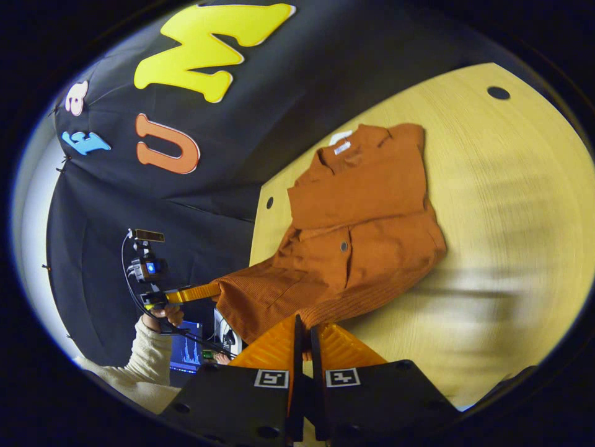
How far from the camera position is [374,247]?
1.128 ft

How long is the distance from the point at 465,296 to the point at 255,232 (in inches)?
32.04

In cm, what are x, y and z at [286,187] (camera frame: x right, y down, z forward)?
(-4.3, -14.9, 72.1)

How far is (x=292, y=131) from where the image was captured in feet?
1.667

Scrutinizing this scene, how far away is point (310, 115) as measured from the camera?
446 millimetres

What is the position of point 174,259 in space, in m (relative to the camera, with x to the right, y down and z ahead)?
(-0.711, 0.226, 0.970)

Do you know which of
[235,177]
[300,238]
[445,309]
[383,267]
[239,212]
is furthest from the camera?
[239,212]

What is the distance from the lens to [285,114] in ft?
1.434

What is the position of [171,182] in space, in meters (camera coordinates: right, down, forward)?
(-0.575, -0.213, 0.763)

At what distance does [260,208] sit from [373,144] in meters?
0.607

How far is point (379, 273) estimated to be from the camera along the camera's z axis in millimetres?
315

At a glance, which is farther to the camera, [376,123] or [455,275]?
[376,123]

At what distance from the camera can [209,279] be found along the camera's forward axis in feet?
3.466

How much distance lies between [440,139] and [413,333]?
1.282ft

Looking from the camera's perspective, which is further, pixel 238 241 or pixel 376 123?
pixel 238 241

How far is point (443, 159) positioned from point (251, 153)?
54.6 centimetres

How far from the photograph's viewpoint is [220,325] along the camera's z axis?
0.923 meters

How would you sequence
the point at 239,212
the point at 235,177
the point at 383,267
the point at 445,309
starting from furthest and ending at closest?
1. the point at 239,212
2. the point at 235,177
3. the point at 383,267
4. the point at 445,309

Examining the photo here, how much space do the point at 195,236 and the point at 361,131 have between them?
1001mm

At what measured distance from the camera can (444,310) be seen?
0.204 meters

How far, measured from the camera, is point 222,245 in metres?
1.077

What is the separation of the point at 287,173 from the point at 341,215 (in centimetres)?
39.6
